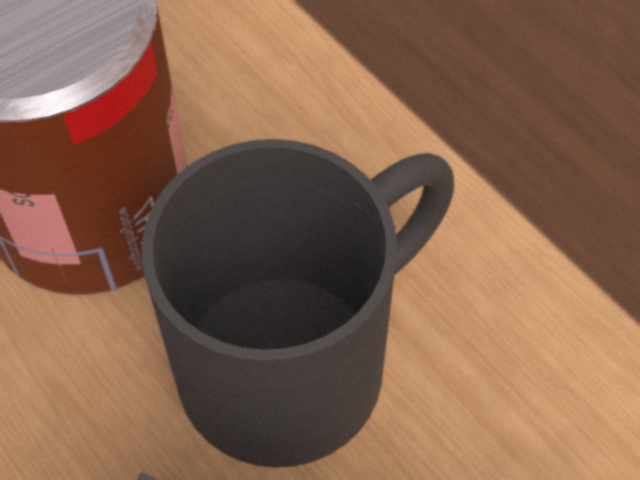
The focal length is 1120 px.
For this image, determine the depth of the mug at (x=283, y=284). [inches]
=> The camera depth at the mug at (x=283, y=284) is 15.4 inches.
Would the spot at pixel (x=398, y=344) be more than 10 inches from the camera in this shot?
=> Yes
I'm wondering how far the spot at pixel (x=359, y=401) is from the mug at (x=283, y=284). [inches]
=> The distance of the mug at (x=283, y=284) from the spot at pixel (x=359, y=401) is about 2.5 inches.
I need the actual distance from the spot at pixel (x=314, y=390) to the spot at pixel (x=299, y=137), not the on-screen one. [inches]
=> As the crow flies, the spot at pixel (x=314, y=390) to the spot at pixel (x=299, y=137) is 5.6 inches.
Depth of the spot at pixel (x=333, y=68) from the viewer (inches)?
=> The photo places the spot at pixel (x=333, y=68) at a depth of 17.5 inches.
How far into the scene is the spot at pixel (x=296, y=355), counting from the camera (inches)?
=> From where the picture was taken, the spot at pixel (x=296, y=355) is about 11.4 inches away.
